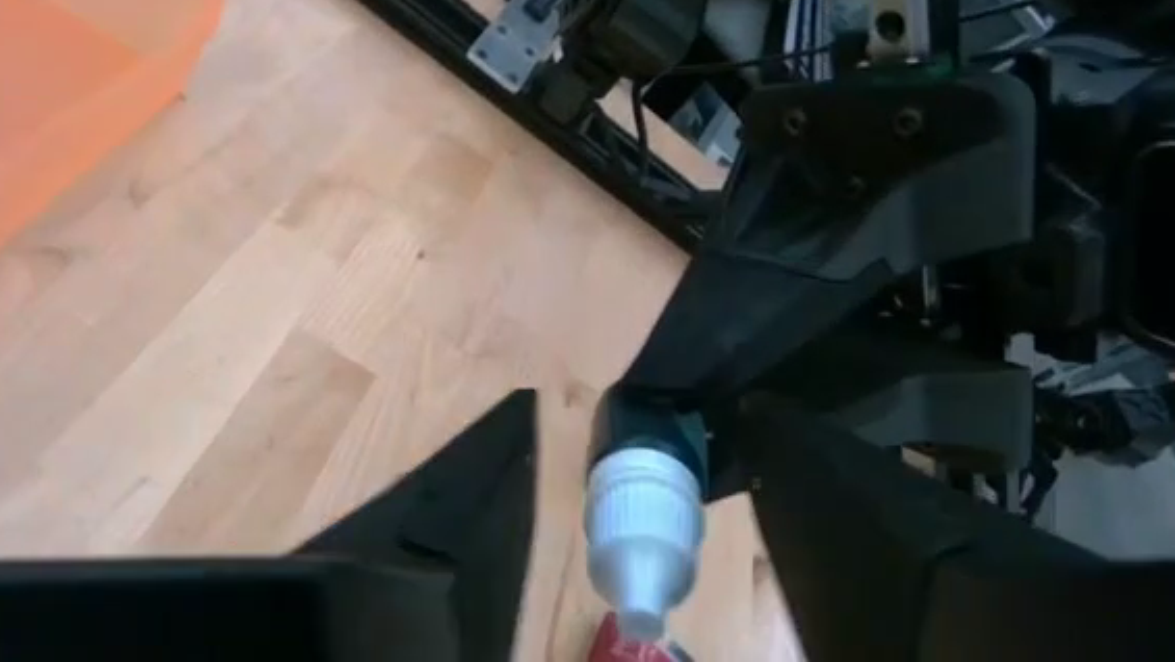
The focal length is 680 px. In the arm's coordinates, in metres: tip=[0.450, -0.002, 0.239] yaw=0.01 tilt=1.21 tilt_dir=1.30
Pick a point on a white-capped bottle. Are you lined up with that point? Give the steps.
White-capped bottle: at (643, 519)
Where the gripper would land if lowered straight down: (637, 412)
Gap right in the picture: about -0.004 m
Gap up in the picture: about -0.021 m
Picture right, in the arm's axes = (cos(yaw), sin(yaw)) = (cos(0.01), sin(0.01)) = (1.000, 0.010)
Picture up, in the arm's axes = (-sin(yaw), cos(yaw)) = (-0.010, 1.000)
Move = gap right * picture right + gap up * picture up = -0.004 * (1.000, 0.010) + (-0.021) * (-0.010, 1.000) = (-0.004, -0.021) m
Goal = tip + move = (0.450, -0.002) + (-0.004, -0.021) = (0.446, -0.023) m
Distance to move = sqrt((-0.004)^2 + (-0.021)^2) = 0.021 m
Lined up (within 0.02 m)? 0.021 >= 0.02, so no
